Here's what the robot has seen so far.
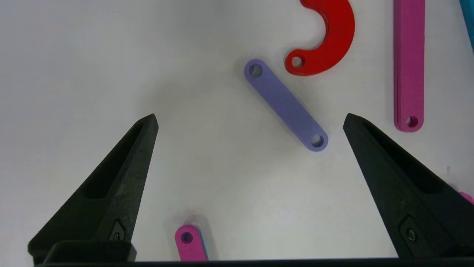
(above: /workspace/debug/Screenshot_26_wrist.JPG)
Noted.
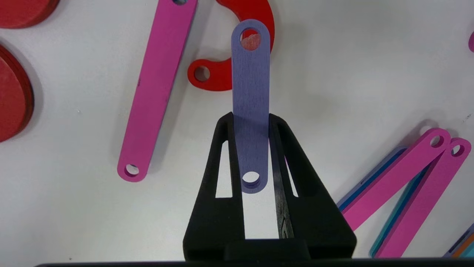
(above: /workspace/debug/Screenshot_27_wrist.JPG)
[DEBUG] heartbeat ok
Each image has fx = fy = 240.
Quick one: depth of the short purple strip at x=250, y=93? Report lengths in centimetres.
About 11.8cm from the camera.
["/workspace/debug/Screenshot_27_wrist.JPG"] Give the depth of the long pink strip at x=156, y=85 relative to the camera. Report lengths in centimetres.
The long pink strip at x=156, y=85 sits about 14.6cm away.
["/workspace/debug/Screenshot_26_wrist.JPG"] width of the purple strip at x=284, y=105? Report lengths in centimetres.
About 1.8cm across.
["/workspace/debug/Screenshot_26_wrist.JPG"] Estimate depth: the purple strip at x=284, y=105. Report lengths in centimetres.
The purple strip at x=284, y=105 sits about 18.1cm away.
